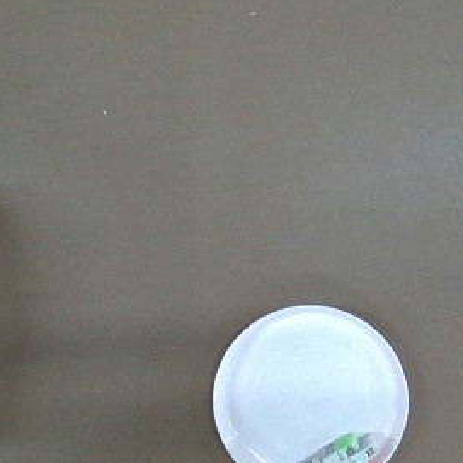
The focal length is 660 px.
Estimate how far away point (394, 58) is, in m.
0.61
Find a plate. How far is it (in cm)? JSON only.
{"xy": [308, 375], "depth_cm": 63.3}
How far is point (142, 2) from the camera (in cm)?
61.4
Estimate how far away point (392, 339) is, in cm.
63.2
